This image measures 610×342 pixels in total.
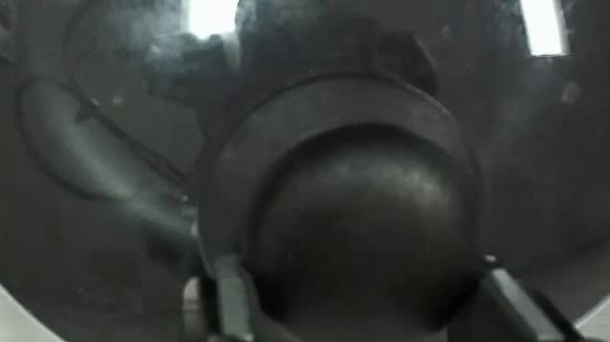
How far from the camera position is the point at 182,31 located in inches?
7.88

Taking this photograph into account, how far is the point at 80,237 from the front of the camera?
217 mm

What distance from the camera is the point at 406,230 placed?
16.2 centimetres

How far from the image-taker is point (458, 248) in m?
0.164

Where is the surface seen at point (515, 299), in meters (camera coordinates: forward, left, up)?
(0.152, -0.038, -0.024)

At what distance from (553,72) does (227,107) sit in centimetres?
8.5

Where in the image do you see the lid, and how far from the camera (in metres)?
(335,21), 0.203 metres

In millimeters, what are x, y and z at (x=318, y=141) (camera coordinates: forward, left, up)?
(164, -2, 6)

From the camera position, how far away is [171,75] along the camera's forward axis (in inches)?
7.99

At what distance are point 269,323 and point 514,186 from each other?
9.2cm

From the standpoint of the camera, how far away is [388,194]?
0.161 m

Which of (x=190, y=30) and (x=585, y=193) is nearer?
(x=190, y=30)

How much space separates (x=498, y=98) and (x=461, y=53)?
0.017 meters

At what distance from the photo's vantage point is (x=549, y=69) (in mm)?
219

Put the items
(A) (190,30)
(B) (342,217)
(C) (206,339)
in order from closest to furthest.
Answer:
(C) (206,339)
(B) (342,217)
(A) (190,30)

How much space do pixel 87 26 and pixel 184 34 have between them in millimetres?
25

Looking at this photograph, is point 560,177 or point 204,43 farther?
point 560,177

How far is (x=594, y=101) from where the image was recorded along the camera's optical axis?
0.735ft
